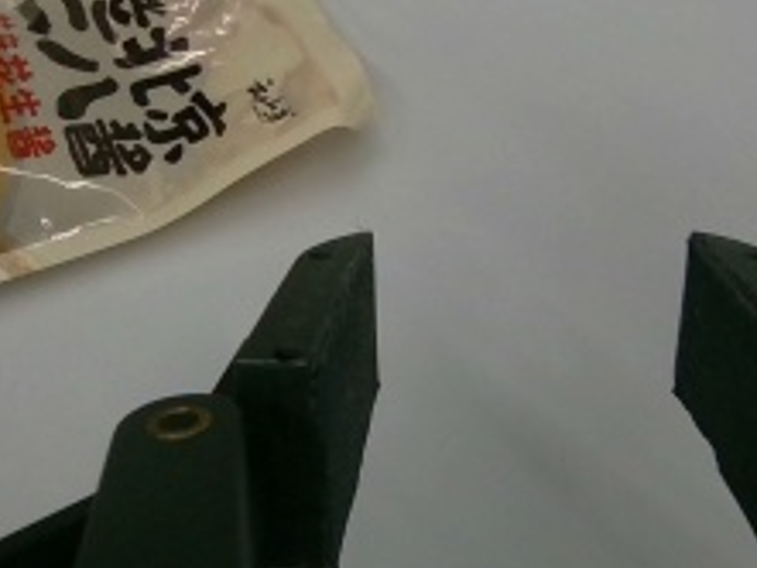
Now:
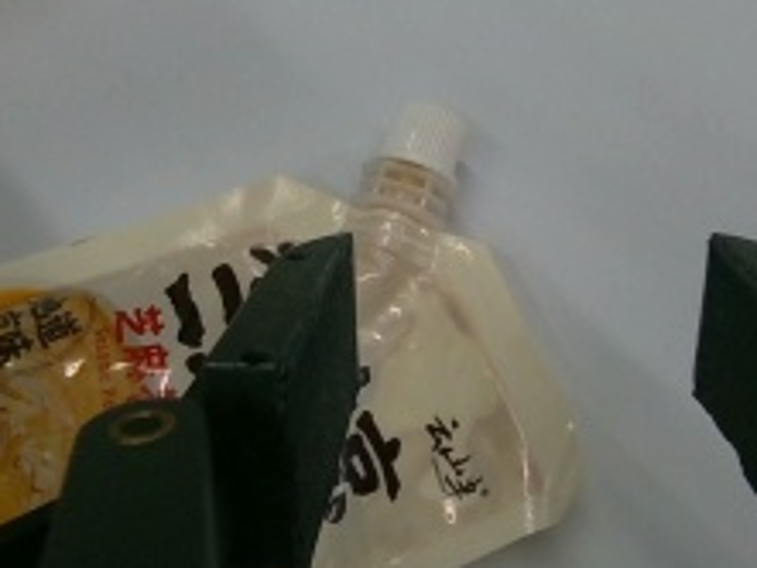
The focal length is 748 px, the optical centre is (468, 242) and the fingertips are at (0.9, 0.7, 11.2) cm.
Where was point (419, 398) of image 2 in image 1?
[241, 73]
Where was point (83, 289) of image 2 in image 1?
out of view
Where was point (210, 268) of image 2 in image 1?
out of view
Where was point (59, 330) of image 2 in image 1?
out of view
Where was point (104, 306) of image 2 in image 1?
out of view
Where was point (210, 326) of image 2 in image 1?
[56, 24]
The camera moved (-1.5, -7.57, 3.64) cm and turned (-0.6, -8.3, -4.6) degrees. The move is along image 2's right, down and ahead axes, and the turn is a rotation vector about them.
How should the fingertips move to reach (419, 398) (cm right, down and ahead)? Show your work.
Same point in image 1: (241, 73)
Lens distortion: small
Corrected for the turn = (241, 73) rotated by (0.6, 8.3, 4.6) degrees = (369, 57)
Disparity in y = 57 - 398 = -341 px
Pixels from centre = 57 - 242 = -185 px
Depth = (focal length * move down - pixels from centre * move ahead) / disparity = (748 * (-7.57) - (-185) * 3.64) / (-341) = (-5662.36 - (-673.4)) / (-341) = -4988.96 / (-341) = 14.6 cm
Right of the camera = (x - centre x) * depth / focal length = (419 - 468) * 14.6 / 748 = -1.0 cm
Down from the camera = (y - centre y) * depth / focal length = (398 - 242) * 14.6 / 748 = 3.0 cm
Offset = (right, down, depth) - fingertips = (-1.0, 3.0, 14.6) - (0.9, 0.7, 11.2) = (-1.9, 2.3, 3.4) cm
Is that point where the fingertips would close? no
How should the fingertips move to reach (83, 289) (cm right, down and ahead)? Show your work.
Same point in image 1: out of view, so can't triangulate
Estimated depth: about 15.2 cm
Right of the camera = (x - centre x) * depth / focal length = (83 - 468) * 15.2 / 748 = -7.8 cm
Down from the camera = (y - centre y) * depth / focal length = (289 - 242) * 15.2 / 748 = 1.0 cm
Offset = (right, down, depth) - fingertips = (-7.8, 1.0, 15.2) - (0.9, 0.7, 11.2) = (-8.7, 0.3, 4.0) cm
Is that point where the fingertips would close? no
